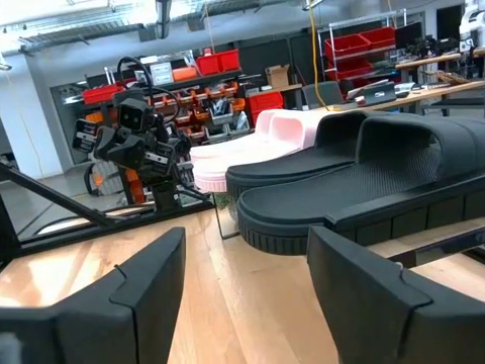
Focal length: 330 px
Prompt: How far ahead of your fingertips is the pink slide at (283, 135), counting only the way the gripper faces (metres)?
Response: The pink slide at (283, 135) is 0.313 metres ahead.

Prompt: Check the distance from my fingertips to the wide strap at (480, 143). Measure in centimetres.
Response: 17.4 centimetres away.

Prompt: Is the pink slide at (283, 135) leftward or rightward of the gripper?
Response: I'm going with right.

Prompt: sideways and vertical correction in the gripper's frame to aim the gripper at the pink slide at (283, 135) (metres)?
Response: The gripper should go 0.077 metres right and 0.033 metres down.

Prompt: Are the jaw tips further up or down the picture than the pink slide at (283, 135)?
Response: The jaw tips are further down in the picture.

